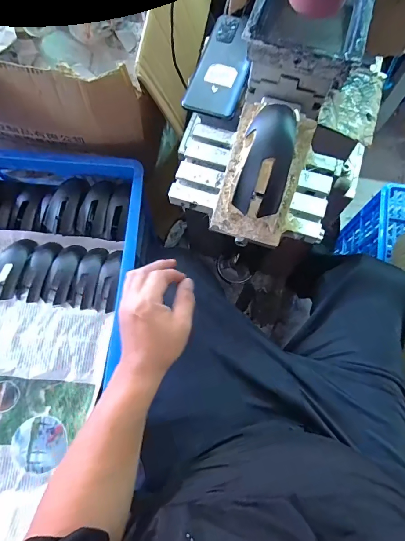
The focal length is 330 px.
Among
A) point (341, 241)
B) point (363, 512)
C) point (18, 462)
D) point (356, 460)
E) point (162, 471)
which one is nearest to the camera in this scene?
point (363, 512)

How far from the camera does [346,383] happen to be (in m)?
0.50

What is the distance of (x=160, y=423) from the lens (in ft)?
1.60

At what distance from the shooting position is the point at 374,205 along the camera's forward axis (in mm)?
887

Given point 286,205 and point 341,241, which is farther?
point 341,241

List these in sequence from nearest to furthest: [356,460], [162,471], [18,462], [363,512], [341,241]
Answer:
[363,512] → [356,460] → [162,471] → [18,462] → [341,241]

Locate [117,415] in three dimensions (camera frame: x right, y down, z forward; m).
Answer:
(-0.097, 0.164, 0.378)

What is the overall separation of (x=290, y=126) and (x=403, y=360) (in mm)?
425

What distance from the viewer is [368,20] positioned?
348 millimetres

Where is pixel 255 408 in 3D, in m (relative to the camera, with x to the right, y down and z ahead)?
(0.083, 0.215, 0.519)

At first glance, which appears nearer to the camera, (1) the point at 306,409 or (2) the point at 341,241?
(1) the point at 306,409

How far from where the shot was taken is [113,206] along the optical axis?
0.61 m

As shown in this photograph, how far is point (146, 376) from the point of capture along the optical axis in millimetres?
393

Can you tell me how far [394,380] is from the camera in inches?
20.21

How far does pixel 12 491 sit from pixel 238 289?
2.364 feet

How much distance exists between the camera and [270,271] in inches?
41.18

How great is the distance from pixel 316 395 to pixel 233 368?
0.13 metres

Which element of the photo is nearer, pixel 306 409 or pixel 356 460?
pixel 356 460

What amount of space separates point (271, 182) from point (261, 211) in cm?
3.4

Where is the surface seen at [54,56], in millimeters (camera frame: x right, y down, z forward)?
(-286, -412, 645)

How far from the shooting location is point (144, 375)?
392mm

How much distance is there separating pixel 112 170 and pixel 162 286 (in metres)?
0.33

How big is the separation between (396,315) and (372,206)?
0.46m
